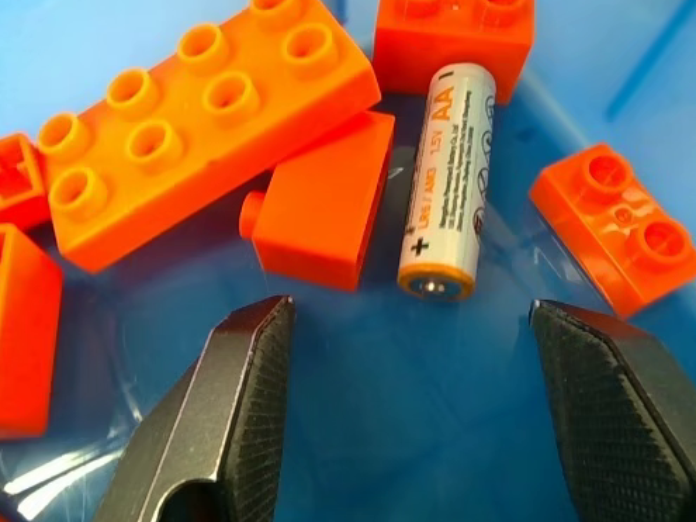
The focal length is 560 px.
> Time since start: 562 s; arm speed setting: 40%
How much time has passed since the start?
562 seconds have passed since the start.
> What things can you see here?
I can see an AA battery, several orange and red toy bricks, a blue surface and two dark gripper fingers.
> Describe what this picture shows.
An AA battery lies among orange and red toy bricks on a blue surface, with two dark gripper fingers reaching in from the bottom of the picture.
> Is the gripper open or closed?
The gripper is open.
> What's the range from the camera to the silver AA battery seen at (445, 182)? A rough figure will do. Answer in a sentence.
The depth is 4 inches.
